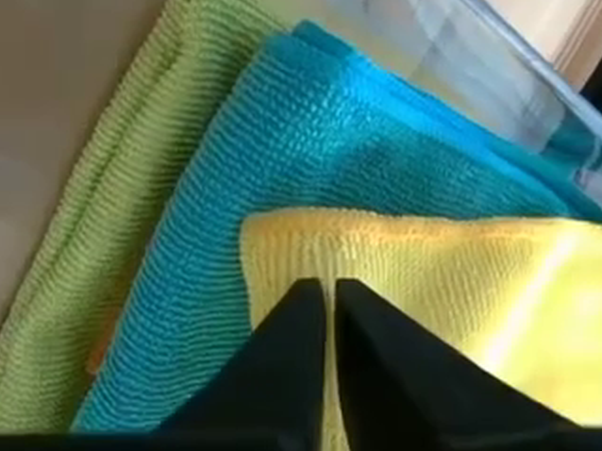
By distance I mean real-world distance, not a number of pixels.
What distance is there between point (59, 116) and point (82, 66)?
0.013 metres

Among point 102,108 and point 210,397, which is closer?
point 210,397

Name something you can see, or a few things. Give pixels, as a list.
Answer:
- teal towel (304, 182)
- green towel (106, 236)
- yellow towel (514, 312)

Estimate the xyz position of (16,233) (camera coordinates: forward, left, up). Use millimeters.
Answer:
(147, 70, -2)

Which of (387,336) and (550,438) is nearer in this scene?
(550,438)

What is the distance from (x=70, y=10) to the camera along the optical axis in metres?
0.132

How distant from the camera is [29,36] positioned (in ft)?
0.425

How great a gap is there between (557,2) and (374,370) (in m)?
0.203

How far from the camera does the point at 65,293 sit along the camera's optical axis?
0.149 metres

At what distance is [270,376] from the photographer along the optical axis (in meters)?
0.070

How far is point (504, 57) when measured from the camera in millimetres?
227

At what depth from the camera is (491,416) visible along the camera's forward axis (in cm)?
6.2

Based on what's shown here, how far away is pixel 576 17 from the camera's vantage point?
242 mm

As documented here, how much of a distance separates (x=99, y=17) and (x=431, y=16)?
0.356 ft

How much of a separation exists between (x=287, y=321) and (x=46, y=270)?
0.089m

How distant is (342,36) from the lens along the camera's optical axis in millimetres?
180

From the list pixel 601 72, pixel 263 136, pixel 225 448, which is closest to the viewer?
pixel 225 448

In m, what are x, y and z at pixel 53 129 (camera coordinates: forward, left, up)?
(0.141, 0.059, 0.023)
